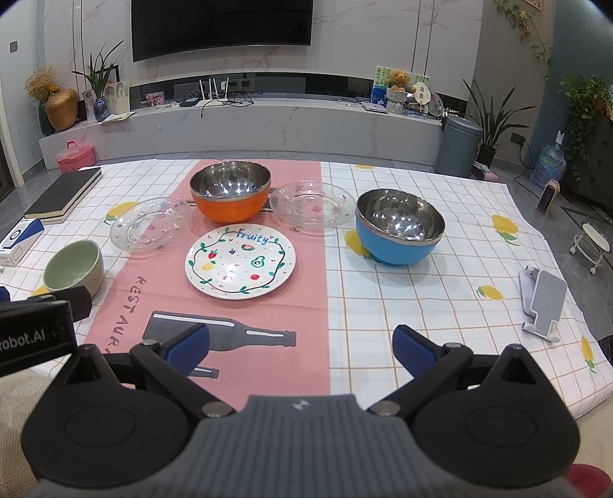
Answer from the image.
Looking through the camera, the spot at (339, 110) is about 146 cm away.
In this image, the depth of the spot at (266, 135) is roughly 156 cm.
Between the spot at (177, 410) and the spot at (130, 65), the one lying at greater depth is the spot at (130, 65).
